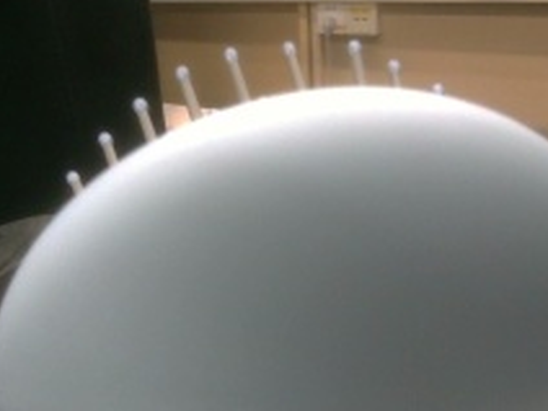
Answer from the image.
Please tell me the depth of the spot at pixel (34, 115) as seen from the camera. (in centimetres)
about 131.0 cm
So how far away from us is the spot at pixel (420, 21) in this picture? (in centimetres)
about 148.6 cm
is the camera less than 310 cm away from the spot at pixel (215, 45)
yes
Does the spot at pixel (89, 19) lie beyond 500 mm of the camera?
yes
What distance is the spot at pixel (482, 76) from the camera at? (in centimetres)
about 149.6 cm
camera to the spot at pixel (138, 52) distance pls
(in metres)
about 1.291 m
